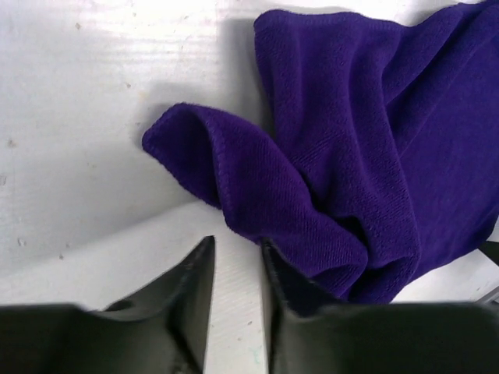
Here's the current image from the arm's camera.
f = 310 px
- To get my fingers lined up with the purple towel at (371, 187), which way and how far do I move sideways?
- 63 millimeters right
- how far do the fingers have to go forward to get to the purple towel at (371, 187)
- about 15 millimeters
